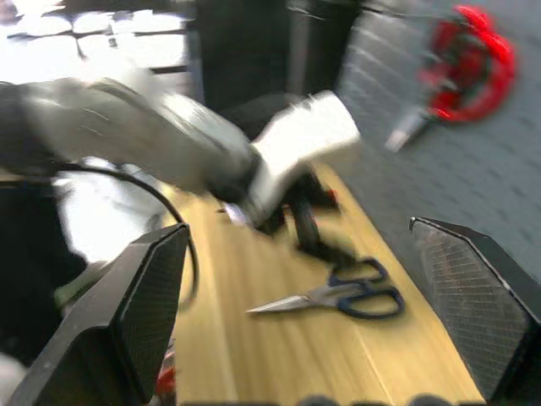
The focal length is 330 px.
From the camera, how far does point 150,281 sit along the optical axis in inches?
2.92

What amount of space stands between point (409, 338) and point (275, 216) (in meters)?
0.21

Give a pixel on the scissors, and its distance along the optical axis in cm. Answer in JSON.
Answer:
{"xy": [338, 296], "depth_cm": 37.4}

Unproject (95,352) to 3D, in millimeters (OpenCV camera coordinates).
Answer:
(-32, 28, 62)

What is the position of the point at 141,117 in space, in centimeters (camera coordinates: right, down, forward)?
(-7.8, -5.3, 20.3)

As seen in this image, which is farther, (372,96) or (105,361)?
(372,96)

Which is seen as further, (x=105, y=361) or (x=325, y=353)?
(x=325, y=353)

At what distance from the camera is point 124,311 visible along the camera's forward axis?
6.3 centimetres

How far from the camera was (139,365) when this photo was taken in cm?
6.8

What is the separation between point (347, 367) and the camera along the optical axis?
0.33 m

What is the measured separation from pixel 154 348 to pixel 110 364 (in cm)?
1.2

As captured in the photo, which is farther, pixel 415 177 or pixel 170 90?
pixel 415 177

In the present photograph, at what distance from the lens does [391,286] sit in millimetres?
381

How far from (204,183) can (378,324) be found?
246mm

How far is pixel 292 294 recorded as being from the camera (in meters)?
0.38

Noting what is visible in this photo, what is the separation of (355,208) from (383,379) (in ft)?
0.74

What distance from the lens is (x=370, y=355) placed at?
13.11 inches

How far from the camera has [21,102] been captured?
0.20m
